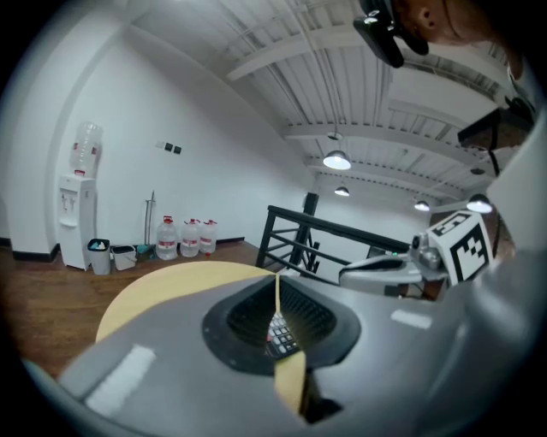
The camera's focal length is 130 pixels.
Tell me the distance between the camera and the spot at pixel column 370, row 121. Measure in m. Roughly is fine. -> 1.7 meters
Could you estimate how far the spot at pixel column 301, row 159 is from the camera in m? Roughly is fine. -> 4.0 meters
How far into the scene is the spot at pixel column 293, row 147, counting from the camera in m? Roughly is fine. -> 3.4 meters
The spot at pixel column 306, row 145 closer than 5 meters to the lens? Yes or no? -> Yes
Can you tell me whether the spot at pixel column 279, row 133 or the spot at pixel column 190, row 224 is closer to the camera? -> The spot at pixel column 190, row 224
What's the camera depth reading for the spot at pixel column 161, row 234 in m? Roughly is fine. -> 1.3 meters
